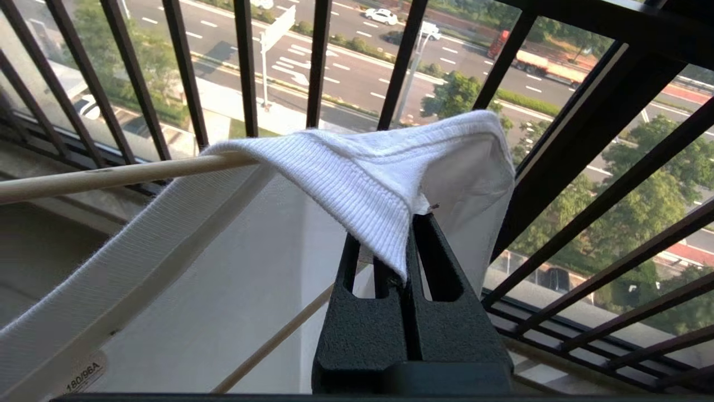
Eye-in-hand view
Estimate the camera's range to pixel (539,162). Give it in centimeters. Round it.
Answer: 53
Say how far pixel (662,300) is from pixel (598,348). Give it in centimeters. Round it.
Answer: 25
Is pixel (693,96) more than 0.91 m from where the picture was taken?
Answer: no
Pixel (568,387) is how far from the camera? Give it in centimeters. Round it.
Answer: 87
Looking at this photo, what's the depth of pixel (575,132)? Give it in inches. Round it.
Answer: 19
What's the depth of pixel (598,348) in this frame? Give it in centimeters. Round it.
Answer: 86
